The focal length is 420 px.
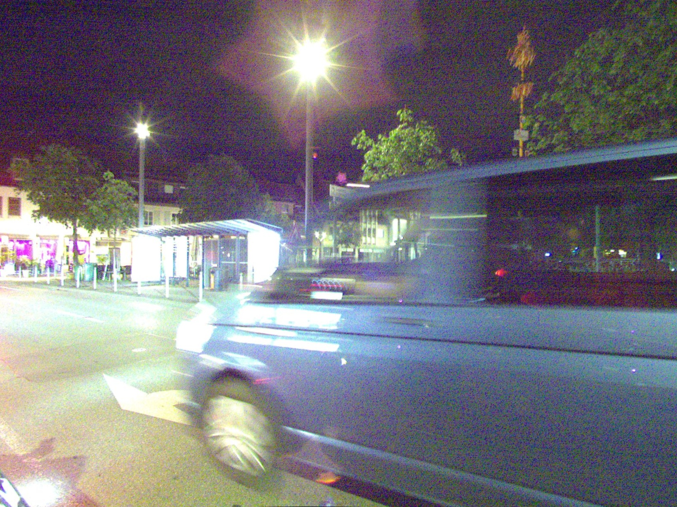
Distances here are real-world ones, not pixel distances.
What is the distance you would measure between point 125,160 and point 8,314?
35.0m

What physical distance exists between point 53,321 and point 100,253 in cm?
3120

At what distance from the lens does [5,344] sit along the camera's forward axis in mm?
6776

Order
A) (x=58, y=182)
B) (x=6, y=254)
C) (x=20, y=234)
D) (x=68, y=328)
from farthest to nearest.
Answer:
(x=20, y=234), (x=6, y=254), (x=58, y=182), (x=68, y=328)

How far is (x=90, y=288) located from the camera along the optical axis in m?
19.5

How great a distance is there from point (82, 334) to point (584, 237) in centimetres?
841

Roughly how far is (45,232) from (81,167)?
1097 cm

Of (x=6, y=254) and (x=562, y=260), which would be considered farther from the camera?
(x=6, y=254)

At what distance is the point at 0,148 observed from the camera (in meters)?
33.9

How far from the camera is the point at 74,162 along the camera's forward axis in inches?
1030

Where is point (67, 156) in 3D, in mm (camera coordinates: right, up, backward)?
(-16602, 5793, -24897)

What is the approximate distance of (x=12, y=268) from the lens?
3226 cm

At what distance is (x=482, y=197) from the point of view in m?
2.25

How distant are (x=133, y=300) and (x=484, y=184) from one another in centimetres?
1463

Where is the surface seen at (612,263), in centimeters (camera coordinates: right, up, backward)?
(100, -3, -161)

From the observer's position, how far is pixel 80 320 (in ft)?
30.9

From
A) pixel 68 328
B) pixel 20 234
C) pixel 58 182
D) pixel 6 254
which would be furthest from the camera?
pixel 20 234

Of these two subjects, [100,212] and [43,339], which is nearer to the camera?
[43,339]

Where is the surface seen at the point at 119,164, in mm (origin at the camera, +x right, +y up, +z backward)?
(-21610, 8523, -40348)

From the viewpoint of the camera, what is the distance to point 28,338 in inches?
287

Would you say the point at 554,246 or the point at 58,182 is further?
the point at 58,182

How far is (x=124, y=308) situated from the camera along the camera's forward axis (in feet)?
38.7

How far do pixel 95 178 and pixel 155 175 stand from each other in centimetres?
1359
